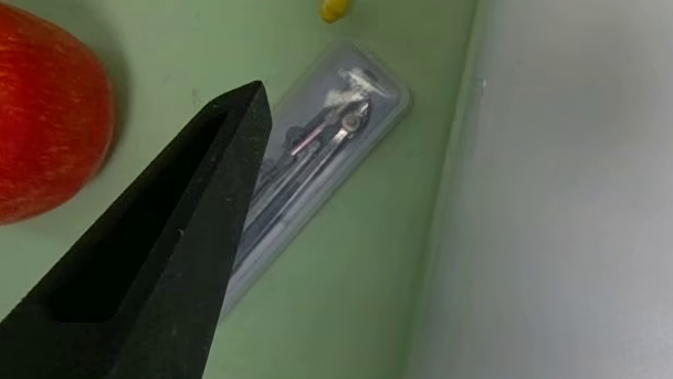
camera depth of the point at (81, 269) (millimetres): 87
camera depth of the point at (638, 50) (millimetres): 240
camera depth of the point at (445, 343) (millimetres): 261
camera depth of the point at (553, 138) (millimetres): 250
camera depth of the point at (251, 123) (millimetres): 115
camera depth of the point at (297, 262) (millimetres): 279
